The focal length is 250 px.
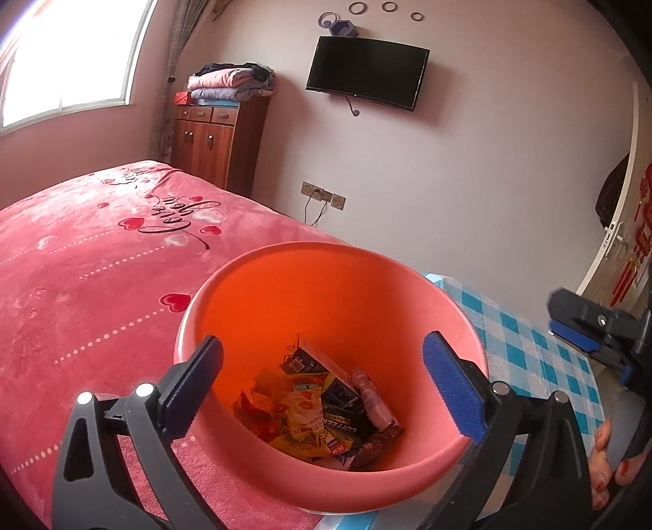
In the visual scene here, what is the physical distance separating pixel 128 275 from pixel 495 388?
58.4 cm

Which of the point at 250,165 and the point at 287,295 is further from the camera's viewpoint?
the point at 250,165

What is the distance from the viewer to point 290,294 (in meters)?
0.237

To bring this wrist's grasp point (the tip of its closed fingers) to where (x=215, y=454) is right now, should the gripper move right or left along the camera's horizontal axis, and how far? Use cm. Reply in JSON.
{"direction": "left", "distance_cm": 4.5}

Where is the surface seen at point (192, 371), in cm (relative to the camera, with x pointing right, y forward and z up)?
(-4.8, 7.7, -3.9)

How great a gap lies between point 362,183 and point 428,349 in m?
1.534

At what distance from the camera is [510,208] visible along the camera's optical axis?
1.108 metres

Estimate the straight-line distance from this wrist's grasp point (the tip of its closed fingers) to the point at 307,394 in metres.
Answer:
0.110

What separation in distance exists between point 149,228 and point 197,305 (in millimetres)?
598

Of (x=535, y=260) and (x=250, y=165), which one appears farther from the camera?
(x=250, y=165)

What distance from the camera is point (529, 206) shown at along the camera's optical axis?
1038 millimetres

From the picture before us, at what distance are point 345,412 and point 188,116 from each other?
90.64 inches

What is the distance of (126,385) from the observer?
0.246 m

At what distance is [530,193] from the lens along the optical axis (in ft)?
3.295

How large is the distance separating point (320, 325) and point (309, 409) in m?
0.094

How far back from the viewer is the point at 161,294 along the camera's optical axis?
40.8cm

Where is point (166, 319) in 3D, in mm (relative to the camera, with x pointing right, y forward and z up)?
(-273, 369, -94)

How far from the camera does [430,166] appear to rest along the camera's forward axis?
1.270 m

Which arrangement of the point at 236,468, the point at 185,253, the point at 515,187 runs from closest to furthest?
the point at 236,468
the point at 185,253
the point at 515,187

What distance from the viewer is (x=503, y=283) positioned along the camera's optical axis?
4.186 ft

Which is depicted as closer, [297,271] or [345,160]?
[297,271]

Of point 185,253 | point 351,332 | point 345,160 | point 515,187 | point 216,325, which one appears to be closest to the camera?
point 216,325

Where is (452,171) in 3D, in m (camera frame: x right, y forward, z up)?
(0.741, 1.215, 0.542)

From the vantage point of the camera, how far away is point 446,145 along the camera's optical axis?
46.11 inches

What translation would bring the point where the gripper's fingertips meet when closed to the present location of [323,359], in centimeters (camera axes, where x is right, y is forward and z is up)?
(0.1, 11.5, -6.1)

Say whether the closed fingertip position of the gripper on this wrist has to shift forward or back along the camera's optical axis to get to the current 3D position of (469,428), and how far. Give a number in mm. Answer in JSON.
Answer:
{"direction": "back", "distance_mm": 71}

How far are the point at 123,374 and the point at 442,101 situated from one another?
167.4 centimetres
